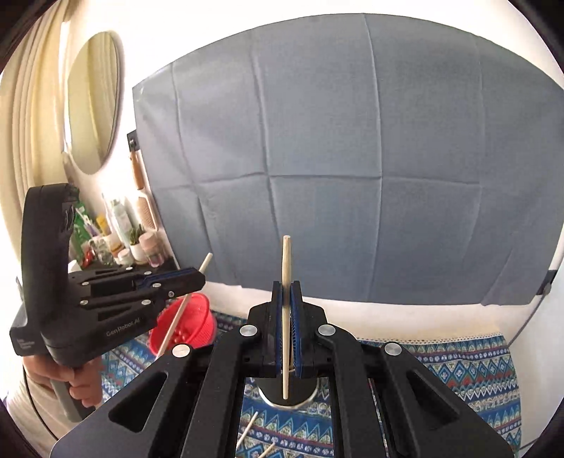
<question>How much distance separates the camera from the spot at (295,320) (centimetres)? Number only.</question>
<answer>8.9</answer>
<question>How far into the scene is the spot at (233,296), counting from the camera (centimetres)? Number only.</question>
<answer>58.4</answer>
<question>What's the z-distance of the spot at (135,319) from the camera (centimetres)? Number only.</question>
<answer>10.4</answer>
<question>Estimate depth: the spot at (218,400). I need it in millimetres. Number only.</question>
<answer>45</answer>
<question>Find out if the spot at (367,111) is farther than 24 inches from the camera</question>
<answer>Nope</answer>
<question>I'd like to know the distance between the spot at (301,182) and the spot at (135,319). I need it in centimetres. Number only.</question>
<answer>34.3</answer>
